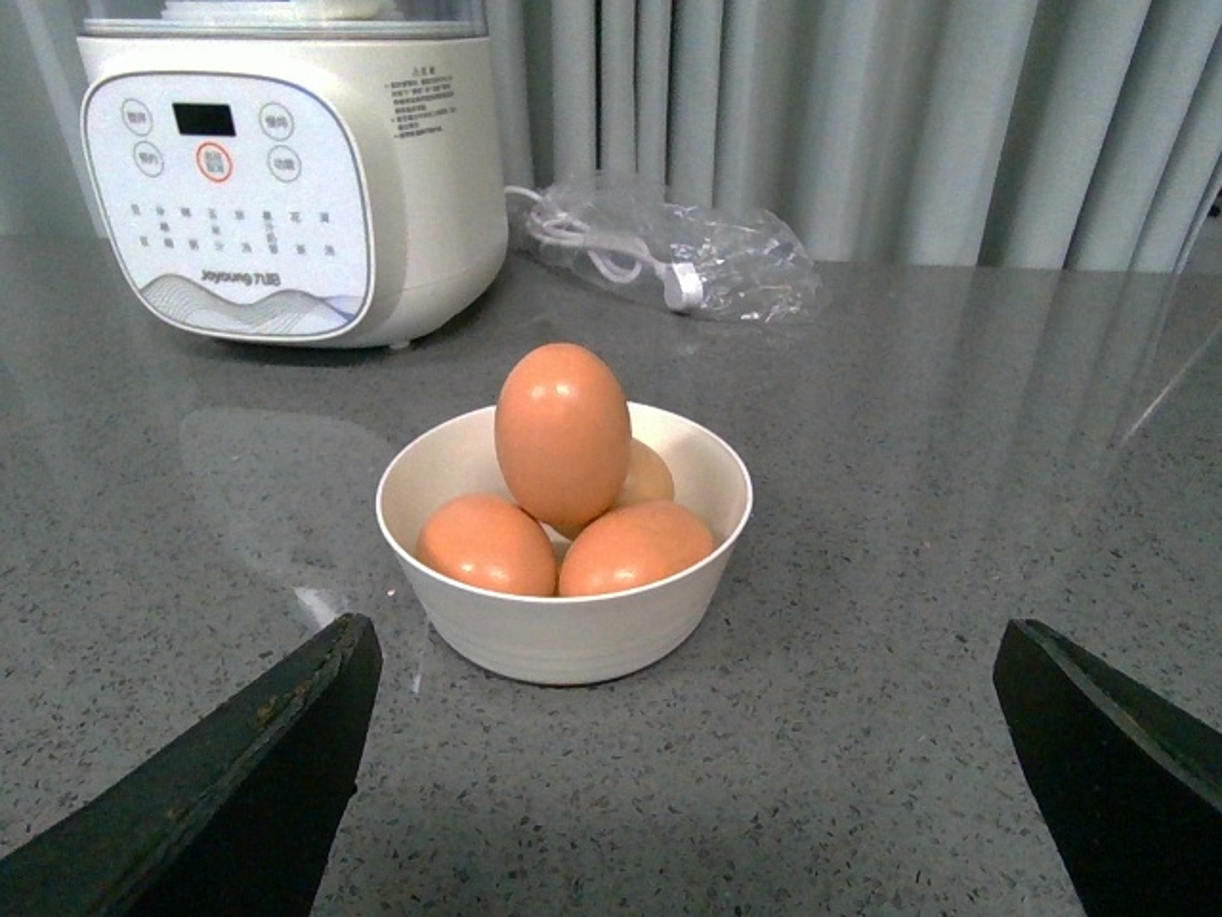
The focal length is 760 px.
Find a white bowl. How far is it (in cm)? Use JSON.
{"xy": [556, 640], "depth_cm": 20.8}
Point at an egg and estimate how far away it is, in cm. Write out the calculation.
Pixel: (562, 436)
Edge pixels: (564, 342), (564, 532)
Apparent size = 532 - 342 = 190 px
Real size ~ 6.0 cm
Distance = focal length * real size / apparent size = 760 * 6.0 / 190 = 24.0 cm
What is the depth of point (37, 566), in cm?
28.1
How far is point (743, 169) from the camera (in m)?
0.611
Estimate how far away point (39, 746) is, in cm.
21.3
